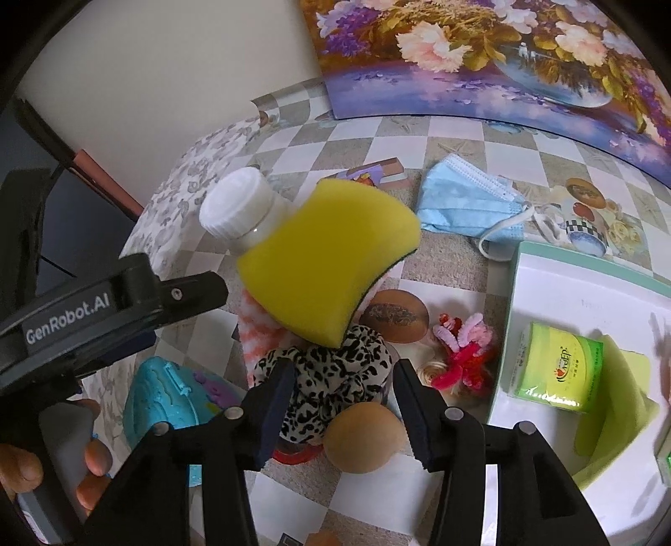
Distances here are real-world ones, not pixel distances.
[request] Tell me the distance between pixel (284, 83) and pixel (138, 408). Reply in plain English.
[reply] I get 53.9 cm.
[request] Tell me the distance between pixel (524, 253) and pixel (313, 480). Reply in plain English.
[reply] I get 22.1 cm.
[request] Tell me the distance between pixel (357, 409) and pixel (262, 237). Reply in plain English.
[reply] I get 11.5 cm.
